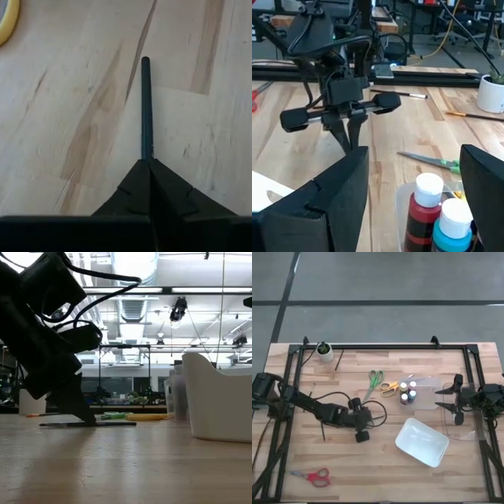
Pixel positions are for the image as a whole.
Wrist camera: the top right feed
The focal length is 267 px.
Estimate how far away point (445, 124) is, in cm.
57.5
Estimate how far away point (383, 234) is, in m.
0.319
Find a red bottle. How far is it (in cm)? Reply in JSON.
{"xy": [420, 214], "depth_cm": 25.0}
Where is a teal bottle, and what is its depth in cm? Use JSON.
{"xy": [449, 231], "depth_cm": 22.9}
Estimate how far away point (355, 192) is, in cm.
8.1
